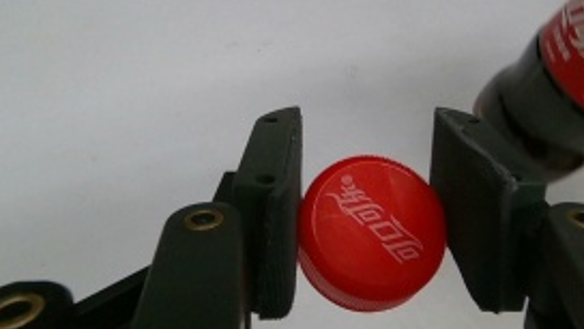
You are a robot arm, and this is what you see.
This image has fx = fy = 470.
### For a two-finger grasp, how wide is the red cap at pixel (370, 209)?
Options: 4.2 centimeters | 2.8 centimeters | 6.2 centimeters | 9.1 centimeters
2.8 centimeters

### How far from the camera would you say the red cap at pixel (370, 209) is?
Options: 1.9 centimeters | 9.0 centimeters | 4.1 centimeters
9.0 centimeters

